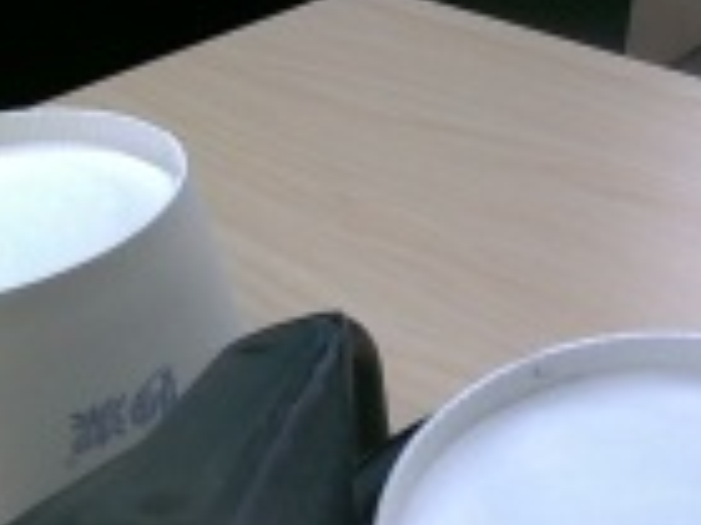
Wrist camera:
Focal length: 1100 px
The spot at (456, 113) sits 49 centimeters from the camera.
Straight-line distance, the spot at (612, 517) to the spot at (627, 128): 40 centimeters.
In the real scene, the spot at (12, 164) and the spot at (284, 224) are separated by 27 centimeters, point to point.
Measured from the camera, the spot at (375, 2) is 62 centimeters away.
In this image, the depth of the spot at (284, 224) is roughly 43 centimeters.
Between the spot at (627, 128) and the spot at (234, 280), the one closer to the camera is the spot at (234, 280).
